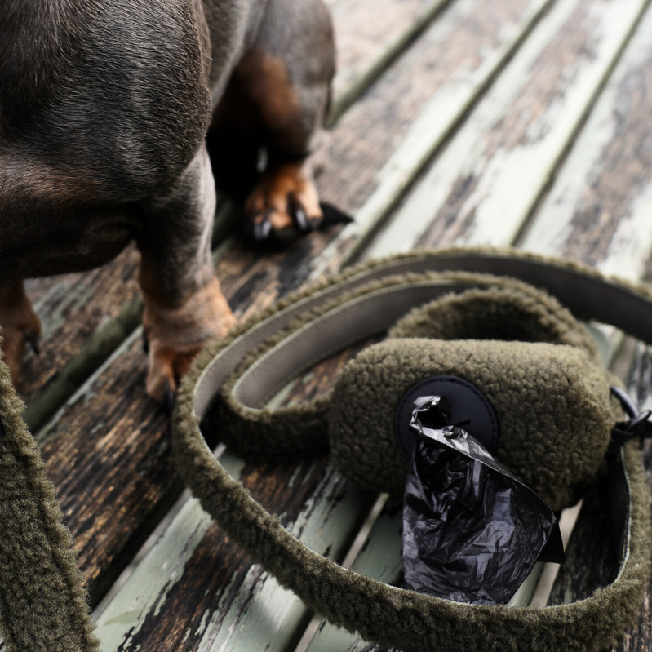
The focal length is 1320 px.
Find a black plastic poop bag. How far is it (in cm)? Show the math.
Location: (469, 516)
Edges: (417, 401), (507, 601)
Apparent size = sqrt((507 - 417)**2 + (601 - 401)**2) = 219 px
Actual size ~ 6.1 cm
Distance = focal length * actual size / apparent size = 1320 * 6.1 / 219 = 36.8 cm
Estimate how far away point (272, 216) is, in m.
0.536
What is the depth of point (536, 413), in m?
0.379
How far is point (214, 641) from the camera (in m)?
0.366
